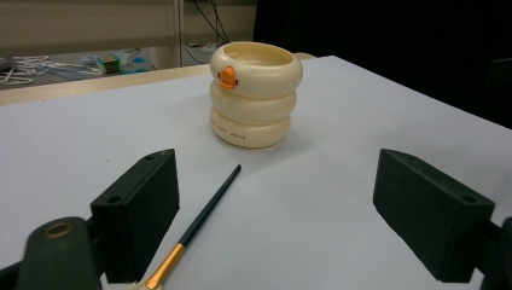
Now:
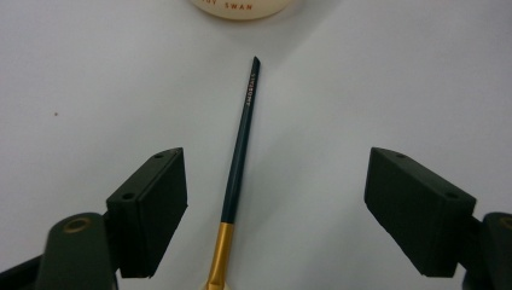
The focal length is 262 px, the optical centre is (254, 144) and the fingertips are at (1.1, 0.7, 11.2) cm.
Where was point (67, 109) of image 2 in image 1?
[115, 159]
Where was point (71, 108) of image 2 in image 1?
[118, 160]
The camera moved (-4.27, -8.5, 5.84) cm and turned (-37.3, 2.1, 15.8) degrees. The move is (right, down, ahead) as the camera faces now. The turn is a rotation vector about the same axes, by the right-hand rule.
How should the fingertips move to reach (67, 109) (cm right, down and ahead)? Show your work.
In image 1: (115, 159)
Lens distortion: small
Corrected for the turn = (115, 159) rotated by (37.3, -2.1, -15.8) degrees = (66, 19)
Shift in y = 19 - 109 = -90 px
Pixels from centre = 19 - 144 = -125 px
Depth = (focal length × move down - pixels from centre × move ahead) / shift = (262 × (-8.5) - (-125) × 5.84) / (-90) = (-2227 - (-730)) / (-90) = -1497 / (-90) = 16.6 cm
Right of the camera ≈ -12.0 cm
Down from the camera ≈ -2.3 cm
From the fingertips = (right, down, depth) - fingertips = (-12.0, -2.3, 16.6) - (1.1, 0.7, 11.2) = (-13.1, -3.0, 5.4) cm
Between the fingers? no
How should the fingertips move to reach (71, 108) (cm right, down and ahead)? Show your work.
In image 1: (118, 160)
Lens distortion: small
Corrected for the turn = (118, 160) rotated by (37.3, -2.1, -15.8) degrees = (70, 19)
Shift in y = 19 - 108 = -89 px
Pixels from centre = 19 - 144 = -125 px
Depth = (focal length × move down - pixels from centre × move ahead) / shift = (262 × (-8.5) - (-125) × 5.84) / (-89) = (-2227 - (-730)) / (-89) = -1497 / (-89) = 16.8 cm
Right of the camera = (x - centre x) × depth / focal length = (71 - 254) × 16.8 / 262 = -11.7 cm
Down from the camera = (y - centre y) × depth / focal length = (108 - 144) × 16.8 / 262 = -2.3 cm
From the fingertips = (right, down, depth) - fingertips = (-11.7, -2.3, 16.8) - (1.1, 0.7, 11.2) = (-12.8, -3.0, 5.6) cm
Between the fingers? no
